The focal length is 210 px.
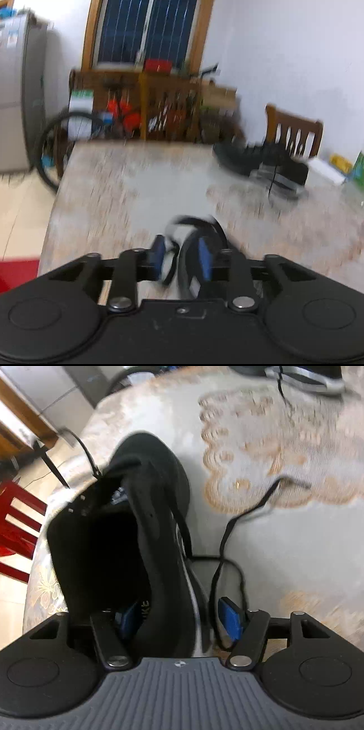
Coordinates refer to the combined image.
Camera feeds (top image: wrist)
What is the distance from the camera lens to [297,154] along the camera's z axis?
0.96m

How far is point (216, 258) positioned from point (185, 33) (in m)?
2.59

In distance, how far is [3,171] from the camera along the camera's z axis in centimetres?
144.3

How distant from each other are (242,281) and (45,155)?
2.01 meters

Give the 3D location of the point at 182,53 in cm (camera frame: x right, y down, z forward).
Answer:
(-0.3, -149.9, 212.1)

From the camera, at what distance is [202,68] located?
2.14m

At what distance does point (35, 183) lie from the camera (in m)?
1.46

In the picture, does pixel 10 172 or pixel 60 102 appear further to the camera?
pixel 60 102

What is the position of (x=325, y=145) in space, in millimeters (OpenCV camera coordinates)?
(883, -237, 1060)

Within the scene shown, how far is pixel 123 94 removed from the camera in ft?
6.45

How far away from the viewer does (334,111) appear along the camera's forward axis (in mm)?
960

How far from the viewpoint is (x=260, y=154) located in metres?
0.53

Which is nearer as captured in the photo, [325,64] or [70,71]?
[325,64]

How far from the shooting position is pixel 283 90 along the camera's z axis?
4.430 ft

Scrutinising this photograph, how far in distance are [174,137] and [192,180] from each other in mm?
1122

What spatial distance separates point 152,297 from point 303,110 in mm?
1440

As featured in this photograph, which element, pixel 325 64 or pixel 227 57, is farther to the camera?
pixel 227 57

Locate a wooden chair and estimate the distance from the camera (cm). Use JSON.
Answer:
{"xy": [293, 131], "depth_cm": 88.9}
